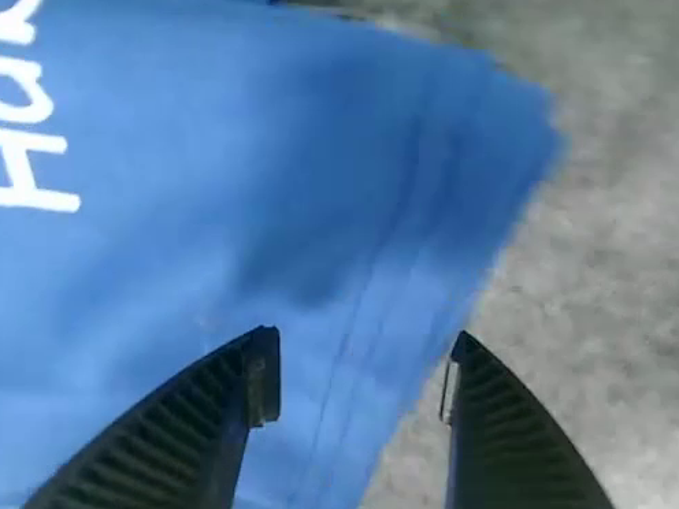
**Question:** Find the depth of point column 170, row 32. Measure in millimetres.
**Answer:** ~109 mm.

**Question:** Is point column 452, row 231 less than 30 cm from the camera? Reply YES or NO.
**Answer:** YES.

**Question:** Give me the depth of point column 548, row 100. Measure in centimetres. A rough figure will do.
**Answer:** ~13 cm.

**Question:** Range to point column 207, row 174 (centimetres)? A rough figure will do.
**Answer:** ~13 cm.

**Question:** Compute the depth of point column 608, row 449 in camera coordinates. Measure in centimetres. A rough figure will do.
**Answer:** ~20 cm.

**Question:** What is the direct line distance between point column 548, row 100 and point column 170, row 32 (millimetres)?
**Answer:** ~76 mm.

